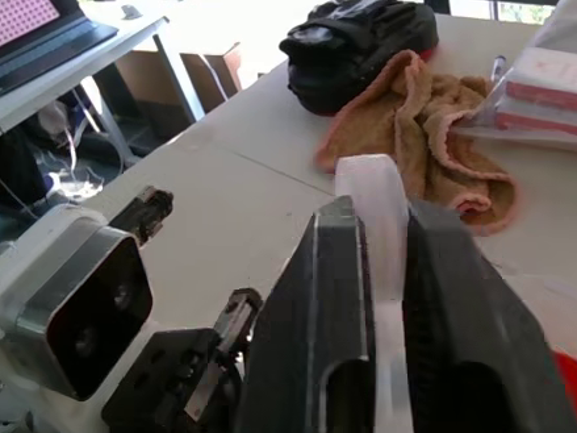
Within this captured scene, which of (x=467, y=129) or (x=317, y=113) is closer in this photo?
(x=467, y=129)

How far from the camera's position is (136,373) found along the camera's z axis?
179mm

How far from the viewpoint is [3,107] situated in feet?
3.986

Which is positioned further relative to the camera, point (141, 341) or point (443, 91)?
point (443, 91)

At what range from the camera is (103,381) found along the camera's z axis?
16.0 cm

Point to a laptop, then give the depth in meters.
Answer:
(11, 9), 1.396 meters

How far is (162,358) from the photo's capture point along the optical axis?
0.178 metres

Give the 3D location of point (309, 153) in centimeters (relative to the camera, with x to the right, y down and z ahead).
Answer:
(2.5, -7.4, 59.7)

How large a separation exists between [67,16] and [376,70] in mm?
1185

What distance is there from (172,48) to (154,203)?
55.76 inches

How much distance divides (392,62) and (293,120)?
0.145 m

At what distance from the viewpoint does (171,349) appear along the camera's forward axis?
0.592ft

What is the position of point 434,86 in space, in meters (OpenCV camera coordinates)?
(0.165, -0.147, 0.565)

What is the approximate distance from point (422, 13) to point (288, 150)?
0.259 metres

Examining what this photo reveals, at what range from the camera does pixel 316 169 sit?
57.1 centimetres

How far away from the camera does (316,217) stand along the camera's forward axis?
89mm

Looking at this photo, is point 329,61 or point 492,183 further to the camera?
point 329,61

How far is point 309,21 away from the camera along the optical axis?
65.9 centimetres

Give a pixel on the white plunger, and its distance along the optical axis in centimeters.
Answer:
(375, 213), 9.1 centimeters
